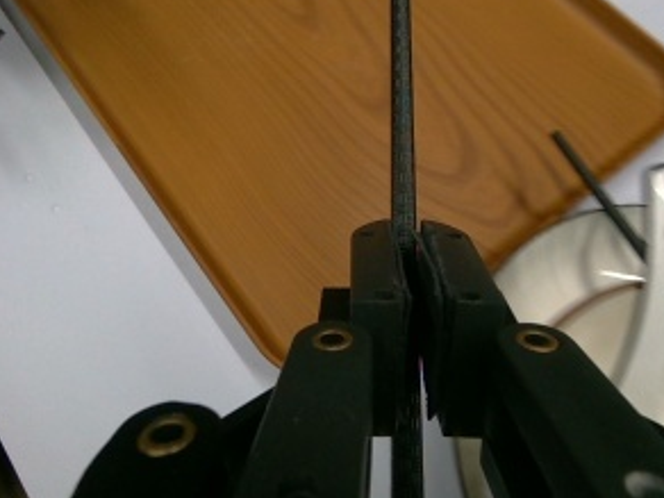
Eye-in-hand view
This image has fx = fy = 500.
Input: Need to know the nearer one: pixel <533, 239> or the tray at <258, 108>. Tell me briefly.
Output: pixel <533, 239>
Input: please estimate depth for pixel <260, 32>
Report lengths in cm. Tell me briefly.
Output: Close to 26.7 cm.
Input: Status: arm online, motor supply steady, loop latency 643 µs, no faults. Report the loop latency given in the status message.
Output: 643 µs
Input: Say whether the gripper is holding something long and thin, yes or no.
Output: Yes, it is.
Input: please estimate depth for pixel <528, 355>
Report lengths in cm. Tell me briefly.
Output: 6.7 cm or so.
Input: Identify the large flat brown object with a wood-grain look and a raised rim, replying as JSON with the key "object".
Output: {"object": "tray"}
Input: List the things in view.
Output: Black gripper, thin dark sticks, brown tray, whitish round dishware, white surface
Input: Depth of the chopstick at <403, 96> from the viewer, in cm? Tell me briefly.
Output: About 11.5 cm from the camera.
